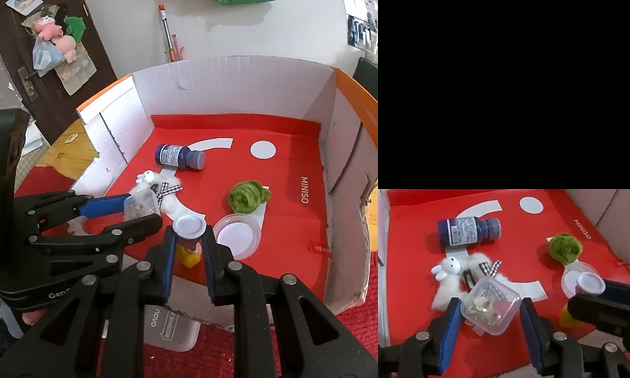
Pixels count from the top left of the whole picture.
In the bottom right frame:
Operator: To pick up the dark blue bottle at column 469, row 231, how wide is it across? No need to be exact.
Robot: 3 cm.
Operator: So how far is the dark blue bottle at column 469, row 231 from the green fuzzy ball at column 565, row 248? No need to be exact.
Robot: 9 cm.
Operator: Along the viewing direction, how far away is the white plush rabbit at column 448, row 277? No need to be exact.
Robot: 14 cm.
